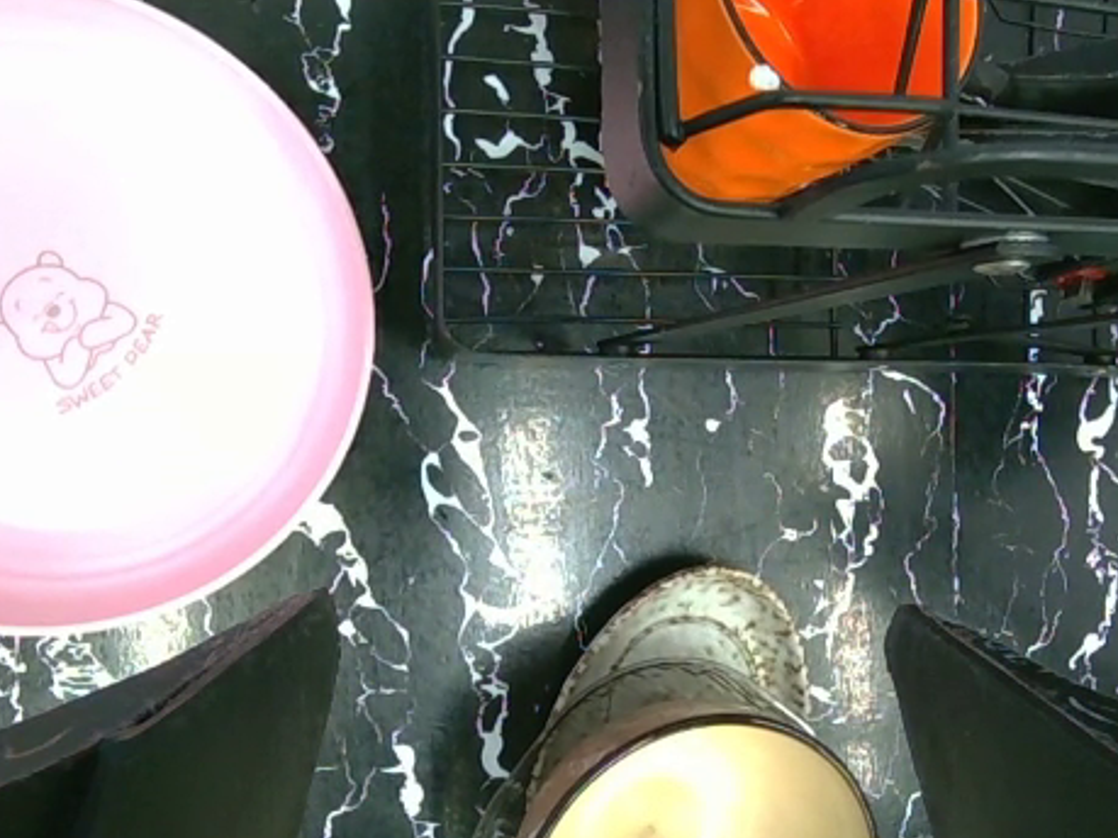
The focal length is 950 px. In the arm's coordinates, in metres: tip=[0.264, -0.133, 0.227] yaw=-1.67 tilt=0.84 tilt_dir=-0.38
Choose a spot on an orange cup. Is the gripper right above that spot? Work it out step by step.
Orange cup: pixel (792, 1)
Going straight down, the gripper lands at: (449, 508)
Error right in the image ≈ 0.108 m
Error up in the image ≈ 0.177 m
Image right, in the arm's axes = (cos(yaw), sin(yaw)) = (cos(-1.67), sin(-1.67)) = (-0.099, -0.995)
Image up, in the arm's axes = (-sin(yaw), cos(yaw)) = (0.995, -0.099)
Move = error right · image right + error up · image up = 0.108 · (-0.099, -0.995) + 0.177 · (0.995, -0.099) = (0.165, -0.125) m
New position = tip + move = (0.264, -0.133) + (0.165, -0.125) = (0.429, -0.258) m
Length of the move = √(0.165² + (-0.125)²) = 0.207 m
Lined up (within 0.02 m)? 0.207 ≥ 0.02, so no
